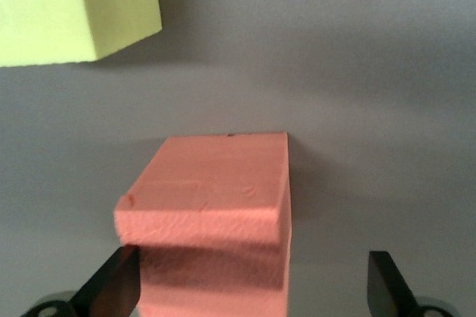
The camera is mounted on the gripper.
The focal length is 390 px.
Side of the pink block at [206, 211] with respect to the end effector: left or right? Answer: left
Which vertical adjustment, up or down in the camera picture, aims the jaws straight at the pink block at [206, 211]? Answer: up
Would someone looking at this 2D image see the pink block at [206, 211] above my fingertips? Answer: yes
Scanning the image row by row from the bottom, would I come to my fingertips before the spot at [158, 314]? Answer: no
